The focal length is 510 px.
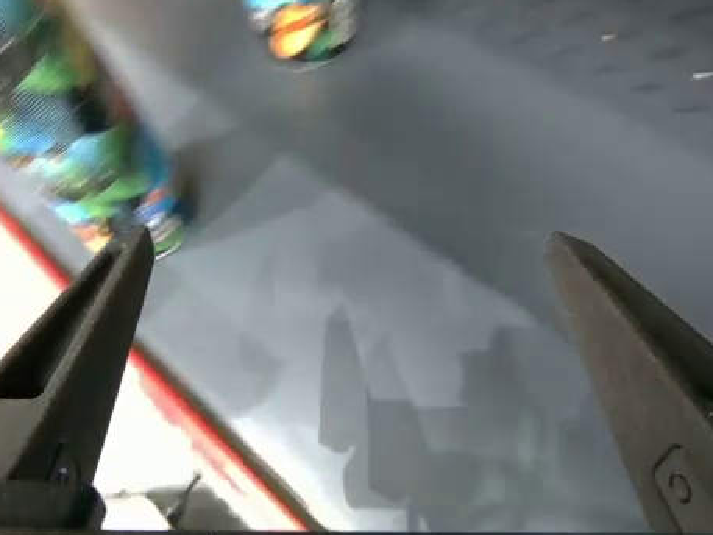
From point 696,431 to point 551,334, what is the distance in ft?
0.649

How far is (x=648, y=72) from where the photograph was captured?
0.315m

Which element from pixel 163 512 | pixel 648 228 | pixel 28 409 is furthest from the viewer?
pixel 648 228

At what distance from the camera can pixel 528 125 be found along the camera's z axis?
12.45 inches

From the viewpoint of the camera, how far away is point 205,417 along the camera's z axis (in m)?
0.256

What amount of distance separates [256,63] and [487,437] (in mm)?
288

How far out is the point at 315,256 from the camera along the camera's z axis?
0.294 meters

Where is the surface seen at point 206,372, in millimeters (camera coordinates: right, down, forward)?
(-79, 55, 264)

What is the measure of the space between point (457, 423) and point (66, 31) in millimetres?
238

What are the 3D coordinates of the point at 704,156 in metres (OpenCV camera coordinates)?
(0.192, -0.062, 0.295)

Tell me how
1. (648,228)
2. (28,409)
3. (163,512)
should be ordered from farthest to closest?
(648,228) → (163,512) → (28,409)

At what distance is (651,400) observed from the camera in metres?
0.087

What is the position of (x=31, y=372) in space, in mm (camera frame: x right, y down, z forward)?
(-52, 17, 78)

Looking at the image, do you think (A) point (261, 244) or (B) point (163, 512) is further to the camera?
(A) point (261, 244)

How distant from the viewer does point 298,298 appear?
11.15 inches

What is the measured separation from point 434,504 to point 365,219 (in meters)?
0.155

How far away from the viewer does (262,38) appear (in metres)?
0.372

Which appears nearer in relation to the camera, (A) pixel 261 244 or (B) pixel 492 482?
(B) pixel 492 482

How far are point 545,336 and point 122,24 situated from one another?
15.06 inches

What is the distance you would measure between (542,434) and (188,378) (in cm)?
17.8

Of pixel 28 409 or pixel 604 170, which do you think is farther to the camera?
pixel 604 170

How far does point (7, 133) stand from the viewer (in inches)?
7.17

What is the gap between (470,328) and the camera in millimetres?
272
